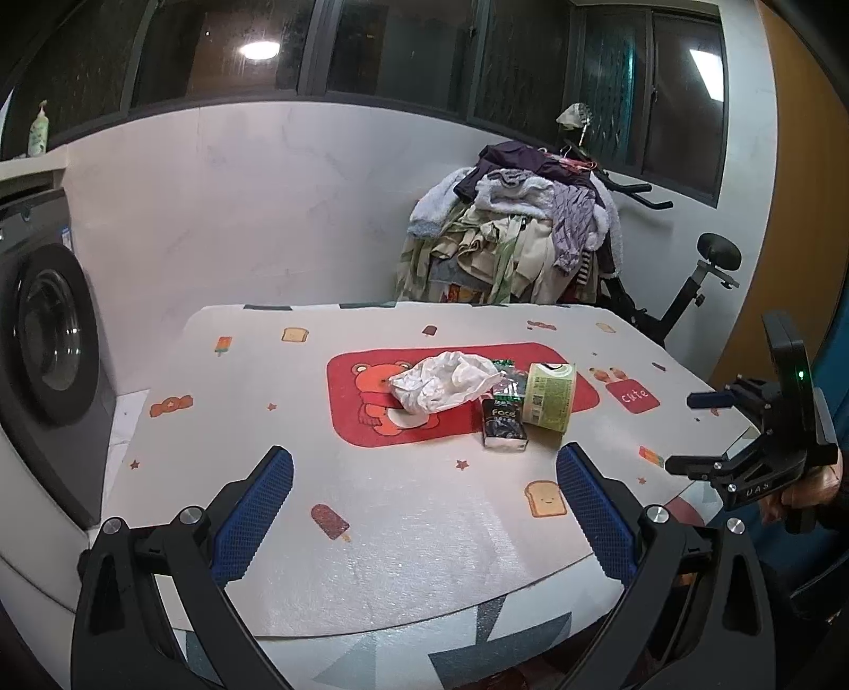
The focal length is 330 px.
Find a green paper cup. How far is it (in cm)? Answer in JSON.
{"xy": [548, 394], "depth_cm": 32.8}
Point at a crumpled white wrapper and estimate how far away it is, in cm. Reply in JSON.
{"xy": [443, 384], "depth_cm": 35.1}
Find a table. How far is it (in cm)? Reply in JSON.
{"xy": [372, 558], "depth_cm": 21.8}
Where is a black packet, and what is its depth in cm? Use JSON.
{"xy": [503, 425], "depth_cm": 34.2}
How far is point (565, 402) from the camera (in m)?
0.32
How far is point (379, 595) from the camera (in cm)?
19.1
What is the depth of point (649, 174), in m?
1.22
